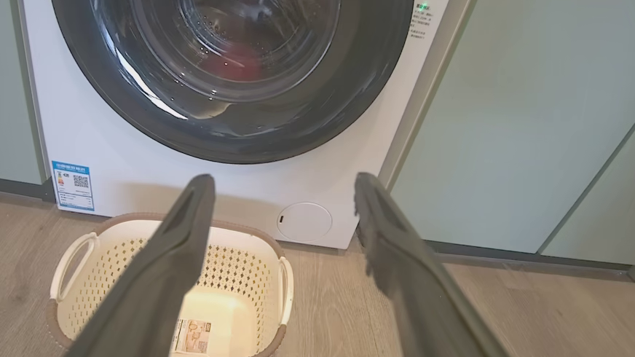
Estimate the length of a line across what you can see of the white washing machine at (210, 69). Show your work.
Physical span: about 61.7 cm
Endpoints: (32, 69), (419, 69)
Span in pixels = 419 - 32 = 387 px
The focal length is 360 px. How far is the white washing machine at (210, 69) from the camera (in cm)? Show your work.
Distance from the camera = focal length * physical span / span in pixels = 360 * 61.7 / 387 = 57.4 cm
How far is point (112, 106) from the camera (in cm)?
56.1
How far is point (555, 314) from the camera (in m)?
0.788
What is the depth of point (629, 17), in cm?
54.4
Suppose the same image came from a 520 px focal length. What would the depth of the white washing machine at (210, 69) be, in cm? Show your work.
Distance from the camera = focal length * physical span / span in pixels = 520 * 61.7 / 387 = 82.9 cm
